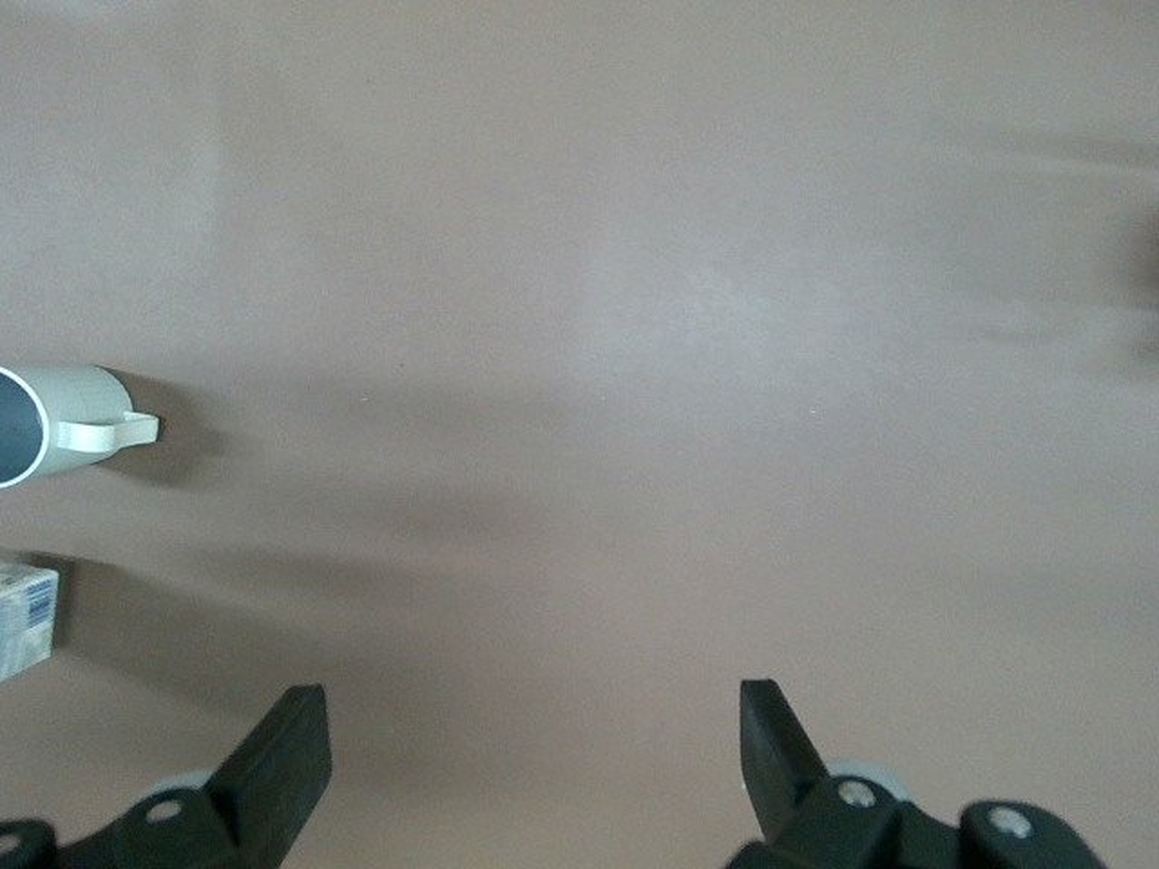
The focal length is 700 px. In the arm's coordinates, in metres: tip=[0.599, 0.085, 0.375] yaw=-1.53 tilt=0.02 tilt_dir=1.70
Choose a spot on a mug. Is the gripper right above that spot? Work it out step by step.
Mug: pixel (66, 415)
Where the gripper would land: (575, 456)
Error right in the picture: about -0.335 m
Error up in the picture: about 0.042 m
Picture right, in the arm's axes = (cos(yaw), sin(yaw)) = (cos(-1.53), sin(-1.53)) = (0.041, -0.999)
Picture up, in the arm's axes = (-sin(yaw), cos(yaw)) = (0.999, 0.041)
Move = error right * picture right + error up * picture up = -0.335 * (0.041, -0.999) + 0.042 * (0.999, 0.041) = (0.028, 0.336) m
New position = tip + move = (0.599, 0.085) + (0.028, 0.336) = (0.627, 0.421) m
Distance to move = sqrt(0.028^2 + 0.336^2) = 0.337 m
Lined up (within 0.02 m)? 0.337 >= 0.02, so no
